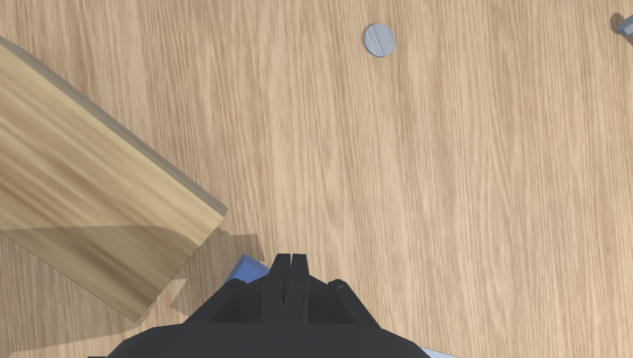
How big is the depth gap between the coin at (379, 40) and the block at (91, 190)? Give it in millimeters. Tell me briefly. Around 69 millimetres, I think.
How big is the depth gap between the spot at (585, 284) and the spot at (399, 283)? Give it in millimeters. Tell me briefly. Around 30 millimetres, I think.
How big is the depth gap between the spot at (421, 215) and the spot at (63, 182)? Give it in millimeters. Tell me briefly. Around 79 millimetres, I think.
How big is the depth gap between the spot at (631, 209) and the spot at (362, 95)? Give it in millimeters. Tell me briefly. Around 44 millimetres, I think.
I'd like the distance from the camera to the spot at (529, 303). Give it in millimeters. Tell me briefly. I'd estimate 216 millimetres.
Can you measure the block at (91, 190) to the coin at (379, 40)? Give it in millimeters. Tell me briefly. I get 160 millimetres.
